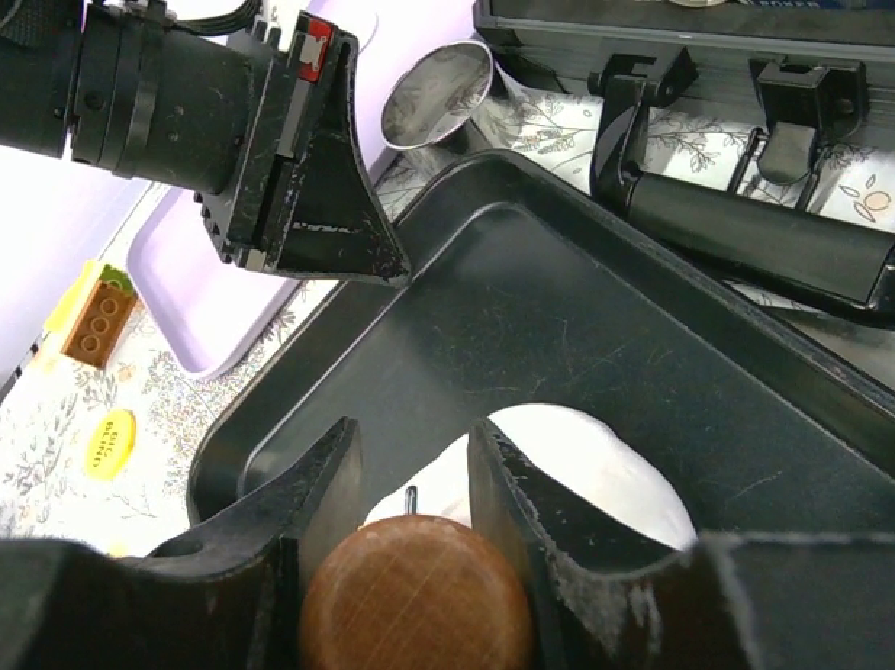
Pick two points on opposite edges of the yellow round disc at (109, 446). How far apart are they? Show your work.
Physical span: about 5.0 cm
Opposite edges: (94, 478), (128, 410)
Span in the image = sqrt((128 - 94)^2 + (478 - 410)^2) = 76 px
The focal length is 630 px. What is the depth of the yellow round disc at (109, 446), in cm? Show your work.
Distance from the camera = focal length * physical span / span in the image = 630 * 5.0 / 76 = 41.4 cm
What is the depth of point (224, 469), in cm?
34.5
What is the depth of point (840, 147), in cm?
22.6
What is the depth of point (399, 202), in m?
0.36
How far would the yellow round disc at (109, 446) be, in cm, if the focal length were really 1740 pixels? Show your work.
Distance from the camera = focal length * physical span / span in the image = 1740 * 5.0 / 76 = 114.5 cm
